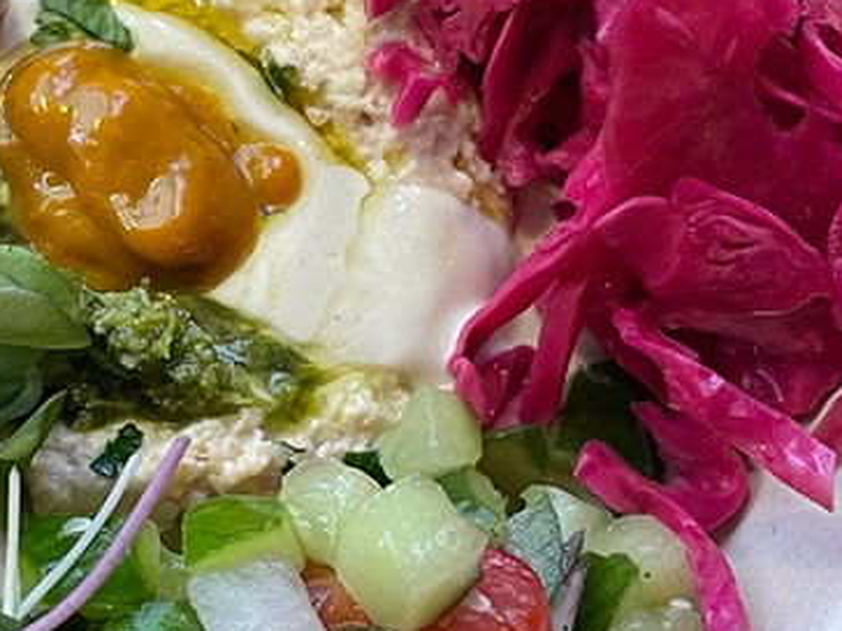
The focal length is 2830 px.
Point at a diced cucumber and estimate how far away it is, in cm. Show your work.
Location: (407, 555)
Endpoints: (376, 622), (434, 481)
Apparent size = sqrt((434 - 376)**2 + (622 - 481)**2) = 152 px
True size ~ 1.5 cm
Depth = focal length * true size / apparent size = 2830 * 1.5 / 152 = 27.9 cm
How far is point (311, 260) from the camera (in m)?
0.308
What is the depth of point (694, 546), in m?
0.293
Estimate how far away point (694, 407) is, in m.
0.304
